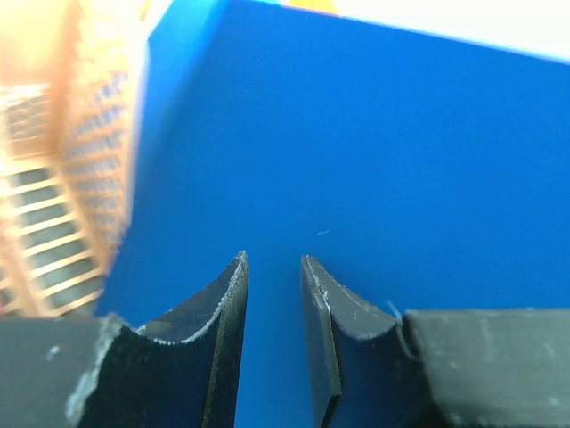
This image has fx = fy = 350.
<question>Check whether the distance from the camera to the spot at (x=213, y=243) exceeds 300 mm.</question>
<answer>no</answer>
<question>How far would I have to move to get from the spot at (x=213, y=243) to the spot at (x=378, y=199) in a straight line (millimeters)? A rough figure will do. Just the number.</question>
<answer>80</answer>
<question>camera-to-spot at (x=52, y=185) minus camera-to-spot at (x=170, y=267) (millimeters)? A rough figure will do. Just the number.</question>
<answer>232</answer>
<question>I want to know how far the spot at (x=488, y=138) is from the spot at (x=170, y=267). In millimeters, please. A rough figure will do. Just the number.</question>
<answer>153</answer>
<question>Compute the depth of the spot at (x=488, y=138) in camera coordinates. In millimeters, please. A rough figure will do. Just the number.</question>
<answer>136</answer>
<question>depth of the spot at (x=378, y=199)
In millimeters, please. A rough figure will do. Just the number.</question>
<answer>146</answer>
